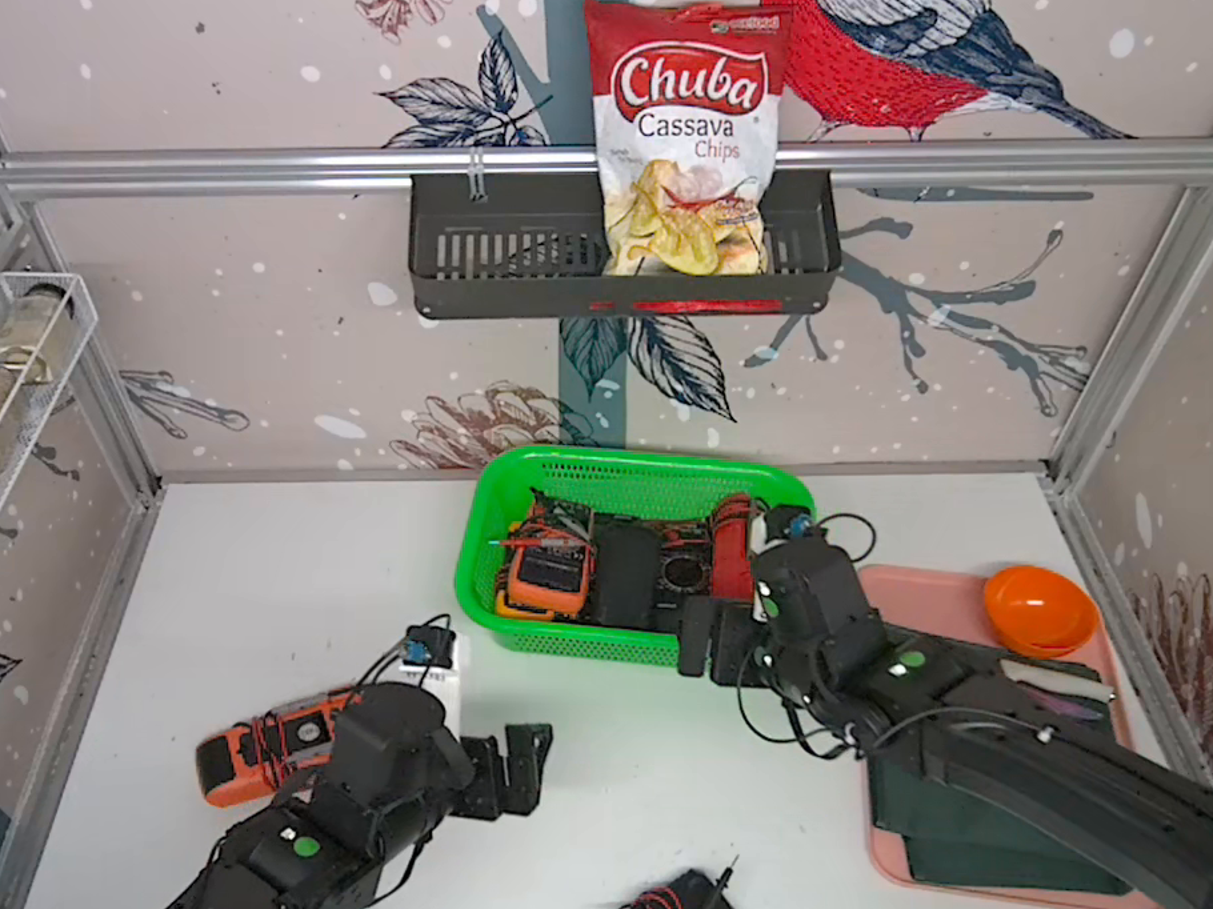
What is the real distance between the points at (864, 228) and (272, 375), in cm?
70.1
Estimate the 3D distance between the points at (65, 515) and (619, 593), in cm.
64.4
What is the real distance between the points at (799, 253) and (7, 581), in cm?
87.1
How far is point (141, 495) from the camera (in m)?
1.264
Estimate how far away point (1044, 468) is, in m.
1.263
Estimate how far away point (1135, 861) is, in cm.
49.0
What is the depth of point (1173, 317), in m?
1.059
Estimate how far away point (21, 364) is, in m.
0.830
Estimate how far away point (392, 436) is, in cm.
124.0
